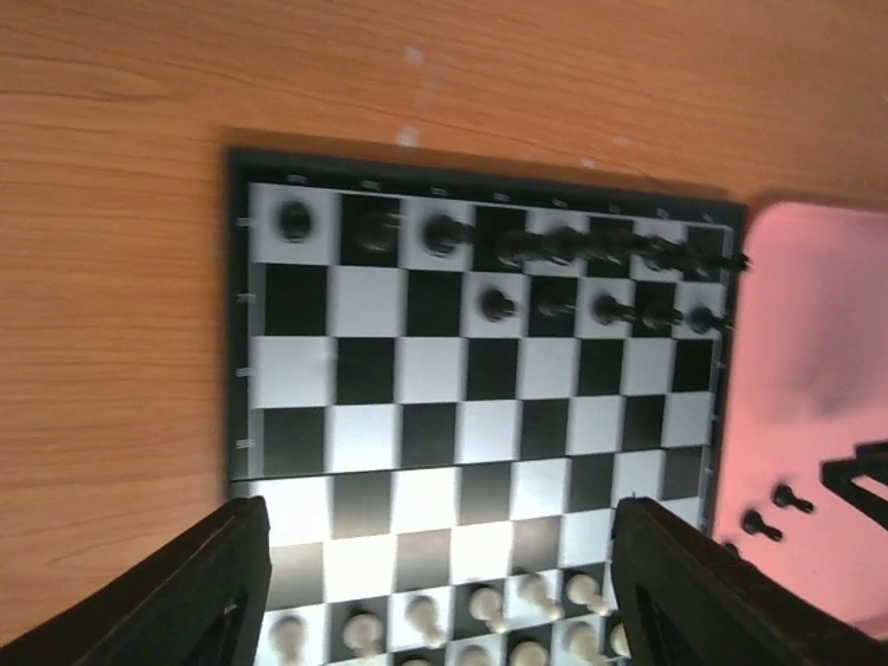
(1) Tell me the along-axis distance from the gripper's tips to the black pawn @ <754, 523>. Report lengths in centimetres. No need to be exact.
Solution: It's 20 centimetres.
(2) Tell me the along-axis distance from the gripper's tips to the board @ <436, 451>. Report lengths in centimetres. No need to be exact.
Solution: It's 14 centimetres.
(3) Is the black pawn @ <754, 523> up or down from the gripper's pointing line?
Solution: Go down.
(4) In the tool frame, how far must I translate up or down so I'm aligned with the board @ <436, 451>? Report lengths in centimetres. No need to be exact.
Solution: Go 9 centimetres down.
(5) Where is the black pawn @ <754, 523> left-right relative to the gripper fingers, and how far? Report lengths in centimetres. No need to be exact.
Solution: Best guess: 20 centimetres right.
